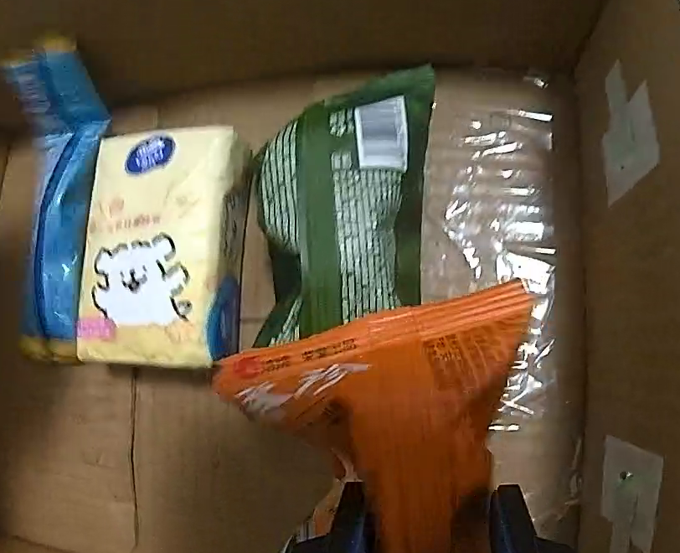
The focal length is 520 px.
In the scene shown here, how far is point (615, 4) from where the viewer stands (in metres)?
0.149

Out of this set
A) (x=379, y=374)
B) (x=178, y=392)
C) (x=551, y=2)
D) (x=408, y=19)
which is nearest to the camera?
(x=379, y=374)

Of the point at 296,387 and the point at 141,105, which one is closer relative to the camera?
the point at 296,387

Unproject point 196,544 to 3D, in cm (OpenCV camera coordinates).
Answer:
(-7.1, 11.9, 21.0)

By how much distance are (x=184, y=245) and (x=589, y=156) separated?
16.0 centimetres

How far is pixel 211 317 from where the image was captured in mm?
188

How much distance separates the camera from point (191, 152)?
19.2cm

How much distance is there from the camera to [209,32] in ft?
0.665

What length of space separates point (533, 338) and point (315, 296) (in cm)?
9.1

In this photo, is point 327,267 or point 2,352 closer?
point 327,267

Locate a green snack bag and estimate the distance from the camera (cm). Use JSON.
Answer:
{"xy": [342, 209], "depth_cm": 16.9}

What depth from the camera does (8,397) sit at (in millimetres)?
245

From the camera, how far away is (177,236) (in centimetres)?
18.8

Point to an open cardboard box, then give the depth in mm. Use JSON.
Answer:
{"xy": [652, 201], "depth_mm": 130}

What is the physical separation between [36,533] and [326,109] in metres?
0.262

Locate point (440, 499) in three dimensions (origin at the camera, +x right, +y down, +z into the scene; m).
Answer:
(0.021, 0.048, 0.103)

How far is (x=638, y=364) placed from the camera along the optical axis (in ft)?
0.448

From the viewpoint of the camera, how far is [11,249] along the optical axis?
259mm

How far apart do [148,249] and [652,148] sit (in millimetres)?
175

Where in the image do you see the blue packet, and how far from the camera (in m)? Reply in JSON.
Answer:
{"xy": [54, 218], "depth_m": 0.221}

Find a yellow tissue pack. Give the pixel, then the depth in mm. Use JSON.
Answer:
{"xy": [154, 243], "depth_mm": 188}

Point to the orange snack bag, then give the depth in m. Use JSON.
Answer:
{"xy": [409, 419], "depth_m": 0.102}
